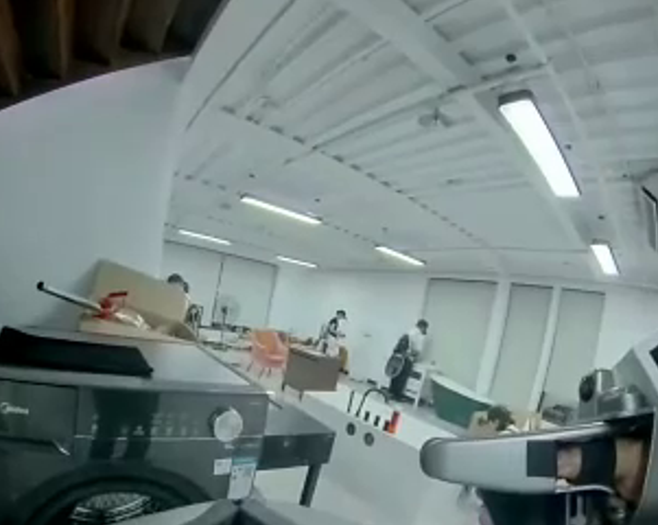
how far away is the point at (490, 130) from the camera in this shot
In feet, please.
=> Around 7.1 feet.
Where along the depth axis is the point at (350, 342), counting from the camera? In feet, please.
=> Around 20.3 feet.
Distance of the point at (3, 482) from the lens? In feet, please.
=> Around 0.9 feet.
Guess how far the point at (68, 79) is from the lens. In feet, please.
=> Around 4.6 feet.
Of the point at (40, 241) and the point at (431, 97), which lies nearer to the camera?
=> The point at (40, 241).
